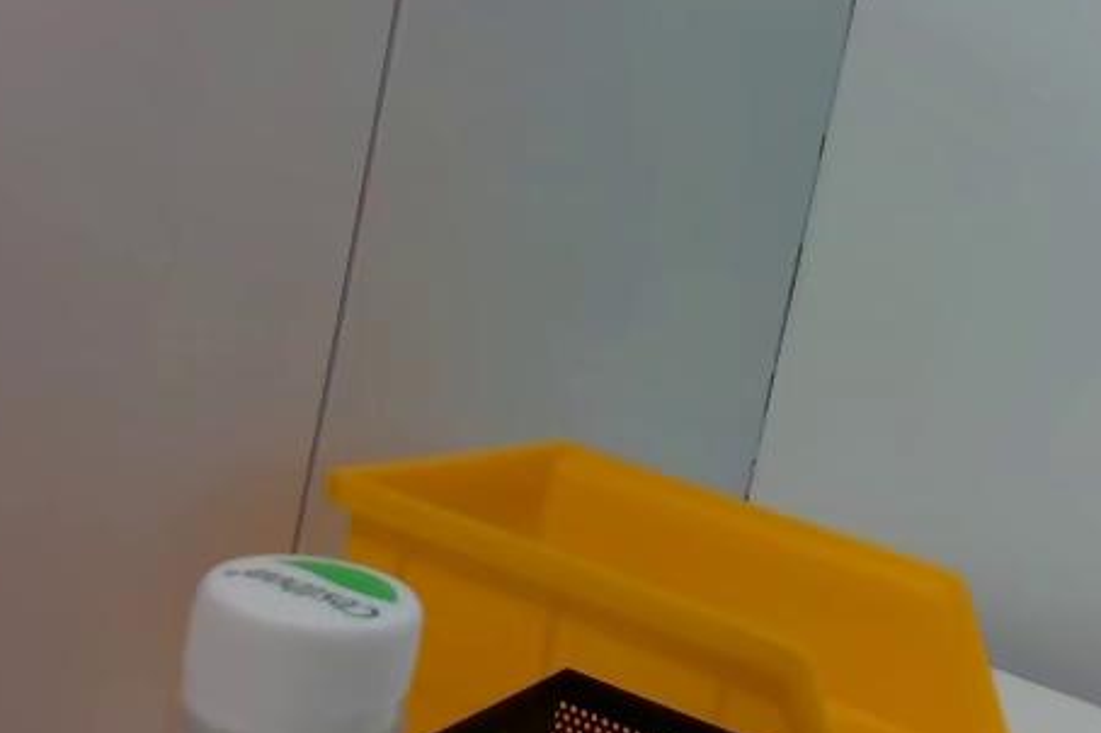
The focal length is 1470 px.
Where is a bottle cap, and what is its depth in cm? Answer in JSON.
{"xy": [299, 651], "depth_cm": 20.3}
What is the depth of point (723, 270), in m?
0.845
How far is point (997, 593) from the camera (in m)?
0.907
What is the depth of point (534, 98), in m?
0.645
